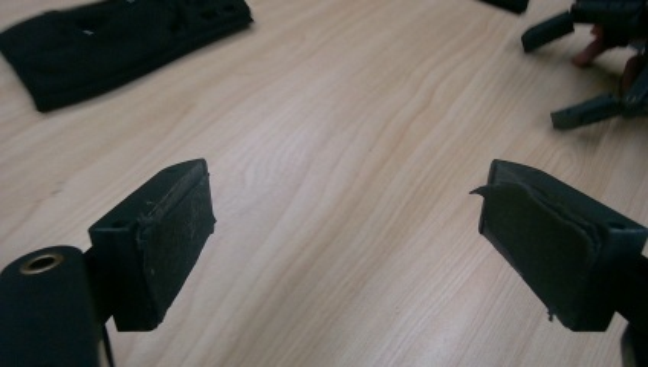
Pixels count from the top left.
How far from the spot at pixel 184,300 is the spot at pixel 286,340?
A: 9.6 cm
B: 6.1 cm
Answer:
B
What depth would a depth sensor at the camera report for the spot at pixel 555,120?
A: 26.9 cm
B: 16.6 cm
C: 43.8 cm
D: 10.2 cm
Answer:
A
Any idea how far the spot at pixel 89,20 is from the spot at pixel 428,306?
A: 32.1 cm
B: 63.3 cm
Answer:
A
Which has the lower depth value, the spot at pixel 266,349 or the spot at pixel 43,38?
A: the spot at pixel 43,38
B: the spot at pixel 266,349
Answer:
B
What's the distance from my viewpoint to the spot at pixel 184,300?
A: 18.4 cm
B: 34.2 cm
Answer:
A
